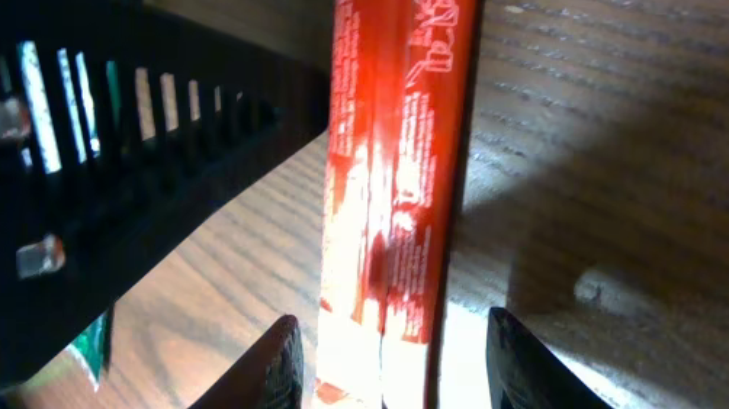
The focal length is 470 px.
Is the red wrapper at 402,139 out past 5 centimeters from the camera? Yes
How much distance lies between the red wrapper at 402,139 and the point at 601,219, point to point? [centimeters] They're about 4.0 centimeters apart.
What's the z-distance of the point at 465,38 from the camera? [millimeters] It's roughly 87 millimeters from the lens.
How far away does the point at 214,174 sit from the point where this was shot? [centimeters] Depth: 9.1 centimeters.
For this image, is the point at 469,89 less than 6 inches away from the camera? Yes
